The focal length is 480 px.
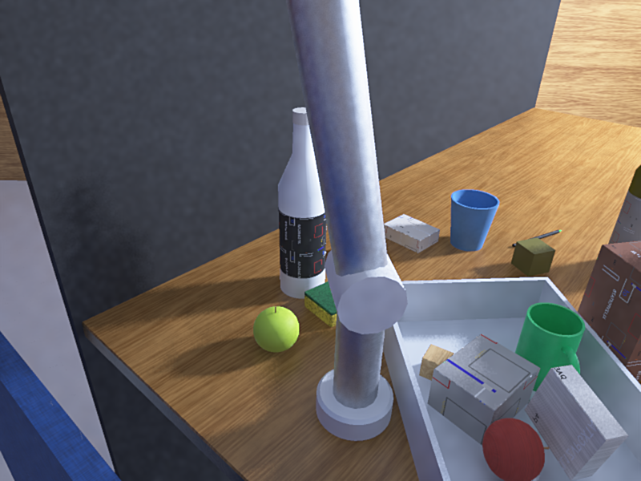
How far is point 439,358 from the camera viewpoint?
0.632m

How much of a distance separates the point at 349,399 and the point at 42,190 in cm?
47.0

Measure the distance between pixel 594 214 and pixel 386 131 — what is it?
1.687 feet

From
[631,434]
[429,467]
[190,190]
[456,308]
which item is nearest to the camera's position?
[429,467]

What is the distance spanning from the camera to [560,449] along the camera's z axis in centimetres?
50.2

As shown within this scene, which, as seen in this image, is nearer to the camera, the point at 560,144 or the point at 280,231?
the point at 280,231

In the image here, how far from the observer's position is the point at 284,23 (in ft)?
2.704

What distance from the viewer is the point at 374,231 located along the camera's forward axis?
1.464ft

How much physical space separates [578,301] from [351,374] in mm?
484

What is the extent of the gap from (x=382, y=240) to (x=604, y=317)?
39.9 centimetres

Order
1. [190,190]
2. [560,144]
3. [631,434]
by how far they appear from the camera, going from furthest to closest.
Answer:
[560,144] → [190,190] → [631,434]

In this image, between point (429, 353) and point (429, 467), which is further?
point (429, 353)

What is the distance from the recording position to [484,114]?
1.585 meters

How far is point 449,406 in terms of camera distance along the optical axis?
576mm

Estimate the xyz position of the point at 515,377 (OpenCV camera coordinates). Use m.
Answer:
(0.230, 0.161, 0.568)

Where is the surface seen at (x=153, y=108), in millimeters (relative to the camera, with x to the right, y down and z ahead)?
(-242, -191, 698)

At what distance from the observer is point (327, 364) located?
26.29 inches

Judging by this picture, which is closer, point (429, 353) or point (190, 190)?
point (429, 353)

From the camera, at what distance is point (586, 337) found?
2.071 ft

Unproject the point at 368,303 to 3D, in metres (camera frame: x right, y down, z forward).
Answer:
(0.046, 0.061, 0.468)

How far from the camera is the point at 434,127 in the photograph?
136.1cm

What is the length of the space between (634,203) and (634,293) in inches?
11.37

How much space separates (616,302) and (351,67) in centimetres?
50.4
